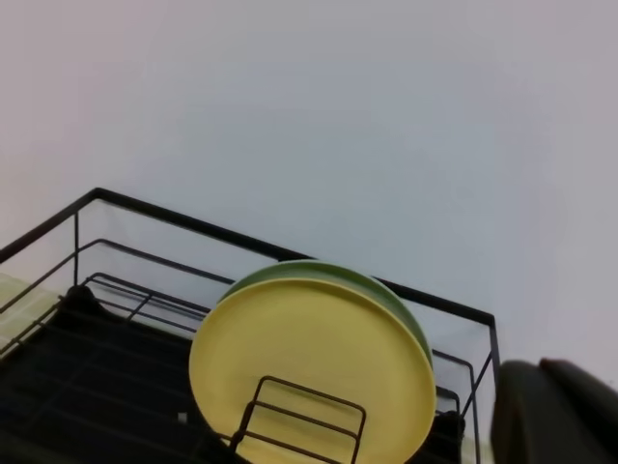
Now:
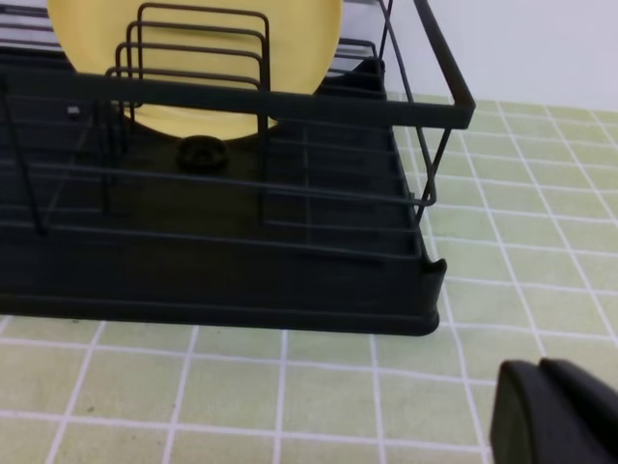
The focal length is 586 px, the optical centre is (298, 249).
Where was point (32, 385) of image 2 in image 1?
out of view
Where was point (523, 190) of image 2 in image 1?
out of view
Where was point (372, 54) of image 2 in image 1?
[455, 409]
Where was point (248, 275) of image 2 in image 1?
out of view
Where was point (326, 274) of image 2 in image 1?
out of view
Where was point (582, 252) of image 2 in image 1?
out of view
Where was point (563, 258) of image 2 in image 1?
out of view
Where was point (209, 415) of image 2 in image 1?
out of view
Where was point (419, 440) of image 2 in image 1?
out of view
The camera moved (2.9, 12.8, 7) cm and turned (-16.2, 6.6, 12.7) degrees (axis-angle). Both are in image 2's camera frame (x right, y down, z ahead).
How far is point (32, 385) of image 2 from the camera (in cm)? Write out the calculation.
In image 1: out of view, so can't triangulate
Estimated depth ≈ 27.5 cm
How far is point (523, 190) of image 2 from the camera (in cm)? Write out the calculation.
In image 1: out of view, so can't triangulate
Estimated depth ≈ 45.1 cm
